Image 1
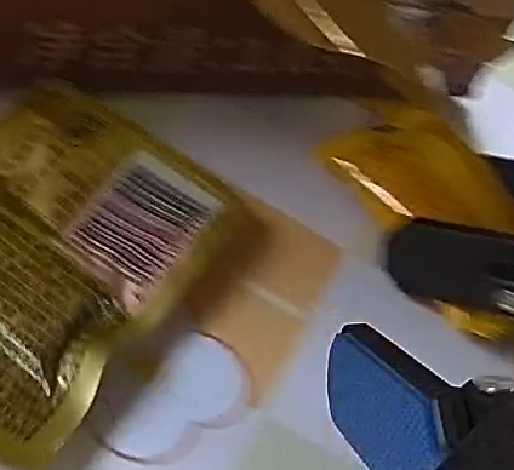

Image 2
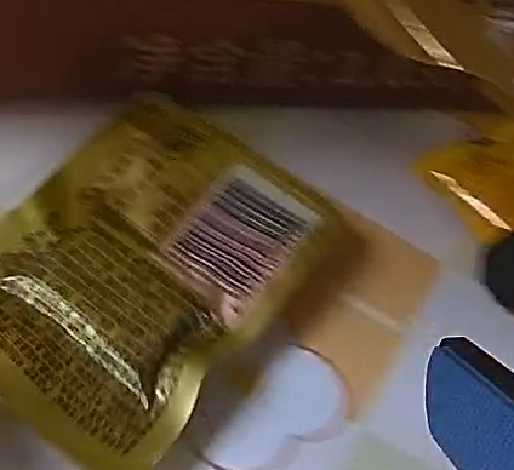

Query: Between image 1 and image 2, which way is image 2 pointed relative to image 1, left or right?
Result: left
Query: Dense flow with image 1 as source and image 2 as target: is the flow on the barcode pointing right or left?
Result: right
